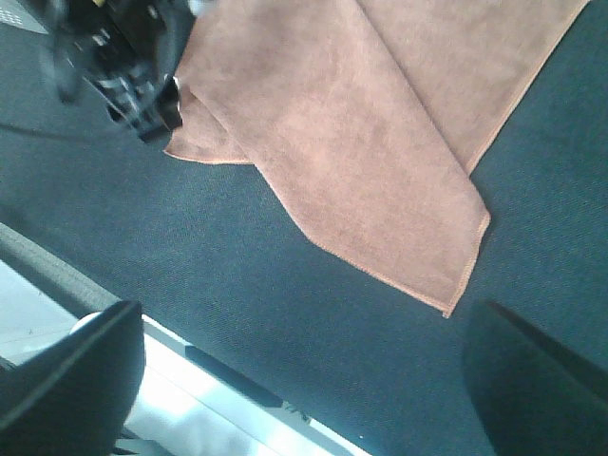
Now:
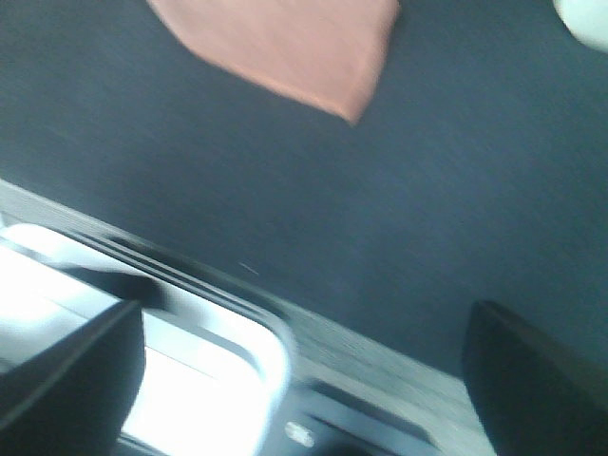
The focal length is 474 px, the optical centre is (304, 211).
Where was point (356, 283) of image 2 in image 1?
out of view
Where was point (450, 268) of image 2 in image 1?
out of view
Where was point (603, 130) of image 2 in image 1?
out of view
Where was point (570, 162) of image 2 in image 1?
out of view
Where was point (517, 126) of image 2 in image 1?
out of view
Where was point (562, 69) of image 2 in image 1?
out of view
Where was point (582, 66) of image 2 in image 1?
out of view
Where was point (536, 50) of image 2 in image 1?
out of view
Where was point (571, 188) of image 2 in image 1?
out of view
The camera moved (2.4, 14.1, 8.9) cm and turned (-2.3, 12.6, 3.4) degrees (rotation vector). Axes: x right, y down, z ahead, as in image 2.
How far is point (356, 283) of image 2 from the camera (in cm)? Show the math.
Same point in image 1: out of view, so can't triangulate
Estimated depth ≈ 27.2 cm
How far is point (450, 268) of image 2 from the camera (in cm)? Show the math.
Same point in image 1: out of view, so can't triangulate
Estimated depth ≈ 26.7 cm
